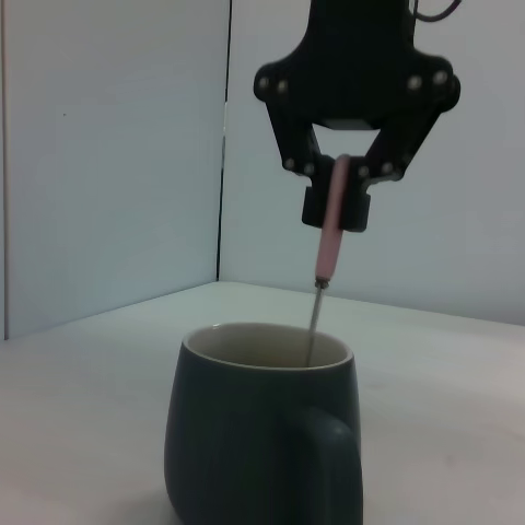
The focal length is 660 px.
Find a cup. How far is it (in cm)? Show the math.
Position in the image: (263, 448)
Edge pixels: (167, 423), (358, 423)
Apparent span = 358 − 167 = 191 px
Physical span ≈ 8.4 cm
Depth = focal length × physical span ÷ apparent span = 660 × 8.4 ÷ 191 = 29.0 cm
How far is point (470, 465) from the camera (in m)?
0.40
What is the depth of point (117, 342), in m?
0.63
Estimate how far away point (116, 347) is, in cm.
61.6
